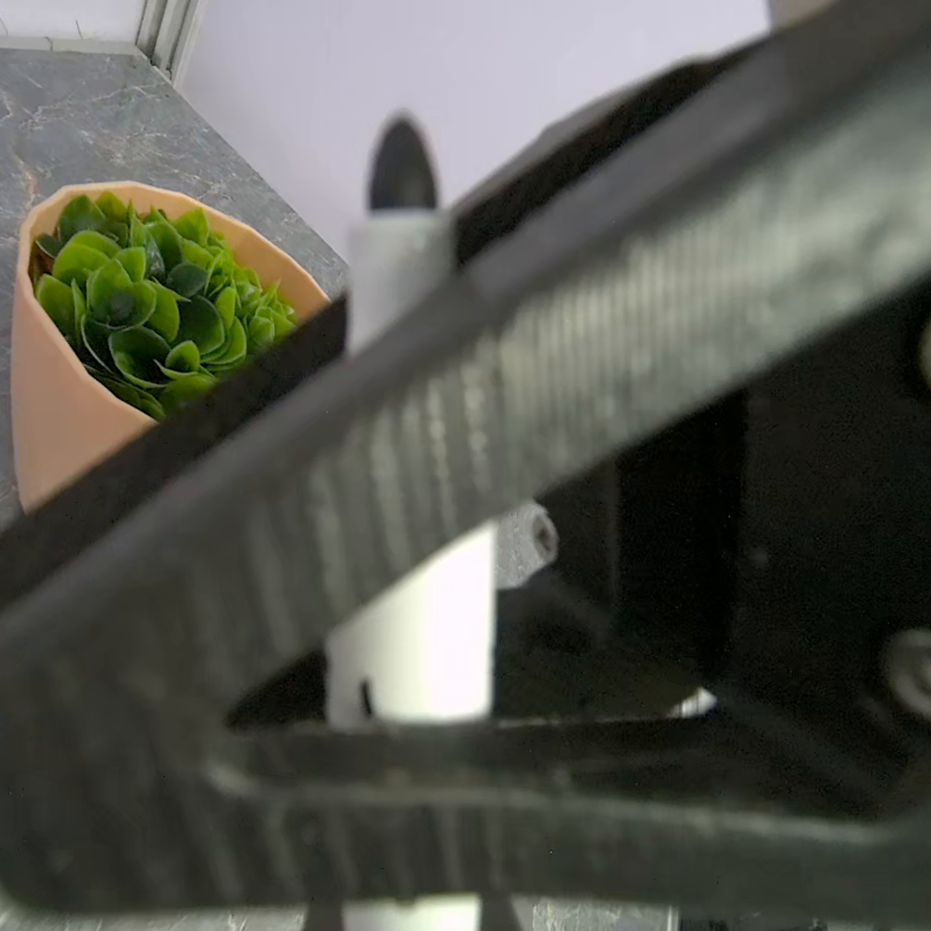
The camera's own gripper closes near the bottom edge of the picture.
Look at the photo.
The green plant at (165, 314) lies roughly 201 mm from the fingertips.
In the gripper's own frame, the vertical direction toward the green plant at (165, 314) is up.
